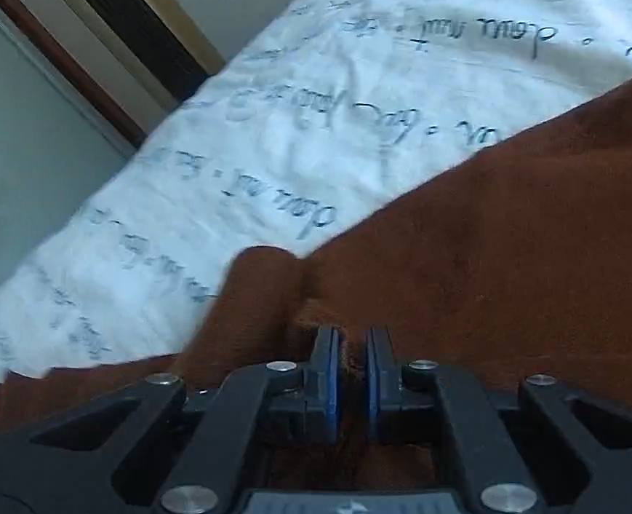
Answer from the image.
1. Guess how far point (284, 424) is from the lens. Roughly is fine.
4 in
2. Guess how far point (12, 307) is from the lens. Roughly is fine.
16 in
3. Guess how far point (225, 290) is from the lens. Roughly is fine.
8 in
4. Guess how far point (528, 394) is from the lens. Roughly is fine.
3 in
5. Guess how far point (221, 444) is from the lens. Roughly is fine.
3 in
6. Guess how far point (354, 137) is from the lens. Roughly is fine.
11 in
